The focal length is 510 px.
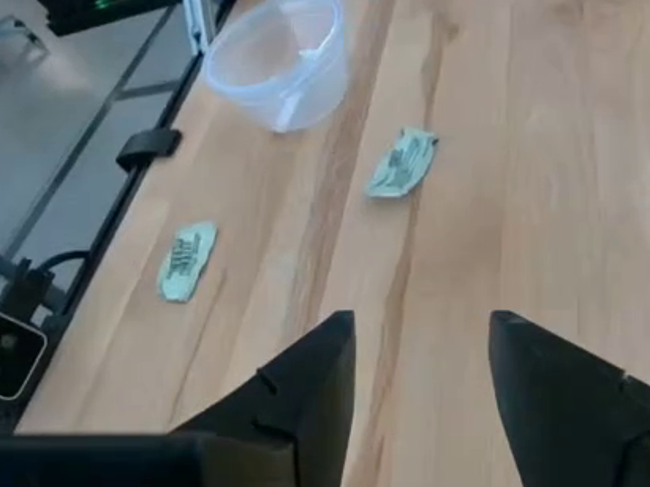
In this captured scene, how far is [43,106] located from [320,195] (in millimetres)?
2888

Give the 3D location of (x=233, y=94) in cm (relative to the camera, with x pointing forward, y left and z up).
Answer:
(33.3, 5.8, 9.5)

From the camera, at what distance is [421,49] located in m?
0.365

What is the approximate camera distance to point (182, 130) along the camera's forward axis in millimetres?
430

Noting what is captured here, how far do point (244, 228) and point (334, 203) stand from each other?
6.3cm

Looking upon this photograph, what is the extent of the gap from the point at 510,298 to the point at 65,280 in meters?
0.297

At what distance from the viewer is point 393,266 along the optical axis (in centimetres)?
27.1

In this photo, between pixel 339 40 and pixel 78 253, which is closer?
pixel 339 40

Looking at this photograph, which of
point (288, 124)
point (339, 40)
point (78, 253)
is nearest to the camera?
point (339, 40)

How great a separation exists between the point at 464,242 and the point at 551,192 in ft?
0.170

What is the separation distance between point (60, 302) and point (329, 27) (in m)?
0.261

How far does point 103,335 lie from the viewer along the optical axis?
0.333 metres

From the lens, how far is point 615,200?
238mm

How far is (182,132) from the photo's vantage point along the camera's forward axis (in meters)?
0.430

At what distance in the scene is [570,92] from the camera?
28.6cm

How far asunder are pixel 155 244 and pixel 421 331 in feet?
0.673

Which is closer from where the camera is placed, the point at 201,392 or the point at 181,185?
the point at 201,392

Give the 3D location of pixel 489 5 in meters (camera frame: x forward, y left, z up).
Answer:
(0.361, -0.120, 0.173)

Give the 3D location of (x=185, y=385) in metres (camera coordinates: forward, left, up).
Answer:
(0.285, 0.074, -0.076)

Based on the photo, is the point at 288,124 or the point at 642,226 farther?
the point at 288,124

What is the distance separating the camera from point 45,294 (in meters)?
0.350

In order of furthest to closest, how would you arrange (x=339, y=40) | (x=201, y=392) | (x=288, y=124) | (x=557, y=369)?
(x=288, y=124), (x=339, y=40), (x=201, y=392), (x=557, y=369)

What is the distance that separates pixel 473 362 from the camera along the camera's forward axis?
225 mm
